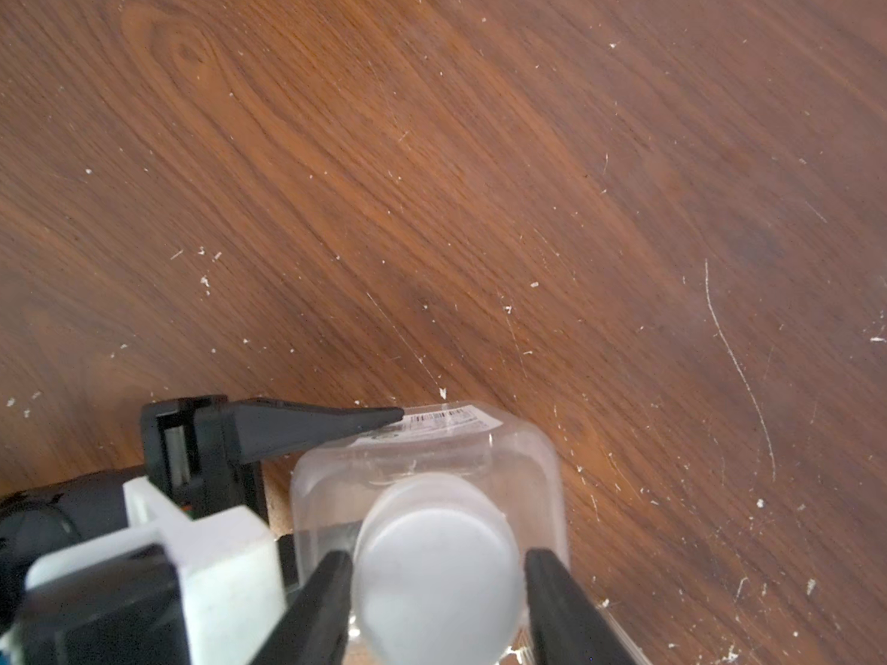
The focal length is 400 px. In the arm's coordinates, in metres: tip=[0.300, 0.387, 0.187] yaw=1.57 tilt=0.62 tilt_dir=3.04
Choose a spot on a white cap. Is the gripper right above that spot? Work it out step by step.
White cap: at (437, 602)
Spot straight below the gripper: (425, 572)
Error right in the image ~ 0.003 m
Error up in the image ~ -0.003 m
Image right, in the arm's axes = (cos(yaw), sin(yaw)) = (cos(1.57), sin(1.57)) = (0.001, 1.000)
Image up, in the arm's axes = (-sin(yaw), cos(yaw)) = (-1.000, 0.001)
Move = error right * image right + error up * image up = 0.003 * (0.001, 1.000) + (-0.003) * (-1.000, 0.001) = (0.003, 0.003) m
Goal = tip + move = (0.300, 0.387) + (0.003, 0.003) = (0.303, 0.390) m
Distance to move = sqrt(0.003**2 + 0.003**2) = 0.004 m
Lined up (within 0.02 m)? 0.004 < 0.02, so yes
